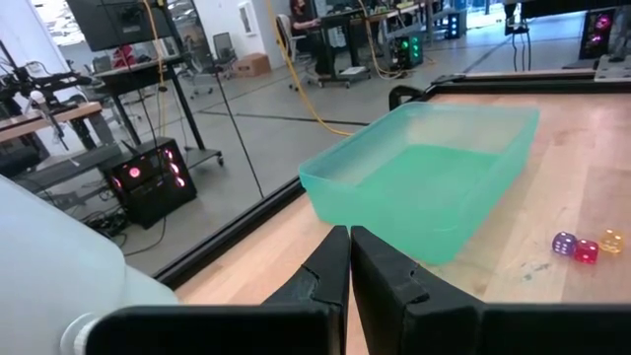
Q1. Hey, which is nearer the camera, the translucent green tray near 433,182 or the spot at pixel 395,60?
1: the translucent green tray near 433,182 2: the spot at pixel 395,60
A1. 1

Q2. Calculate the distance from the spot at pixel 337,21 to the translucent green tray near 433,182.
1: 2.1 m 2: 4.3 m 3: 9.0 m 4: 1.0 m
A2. 2

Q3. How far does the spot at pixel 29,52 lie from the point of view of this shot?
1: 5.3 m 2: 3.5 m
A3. 2

